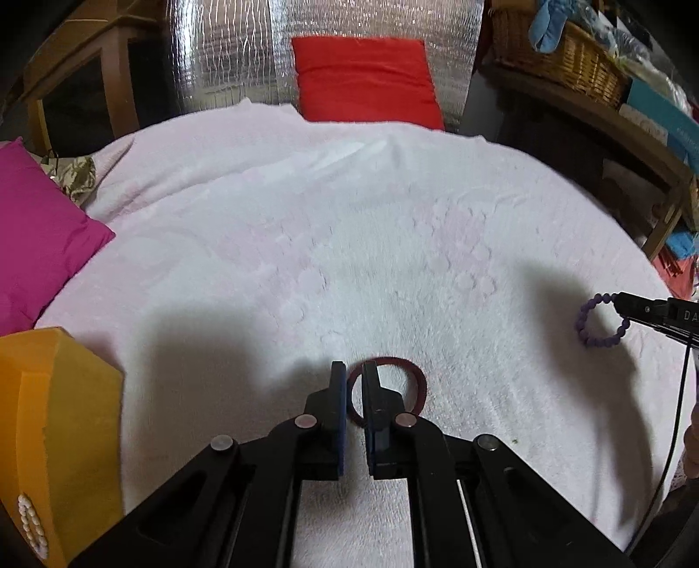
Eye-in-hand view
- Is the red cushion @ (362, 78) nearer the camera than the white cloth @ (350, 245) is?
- no
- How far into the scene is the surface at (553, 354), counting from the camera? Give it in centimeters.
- 15.7 cm
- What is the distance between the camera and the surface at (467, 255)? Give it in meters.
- 0.219 m
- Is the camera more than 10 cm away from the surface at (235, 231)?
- yes
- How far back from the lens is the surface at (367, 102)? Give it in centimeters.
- 54.2 cm
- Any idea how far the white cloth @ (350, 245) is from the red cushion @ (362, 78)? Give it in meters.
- 0.622 m
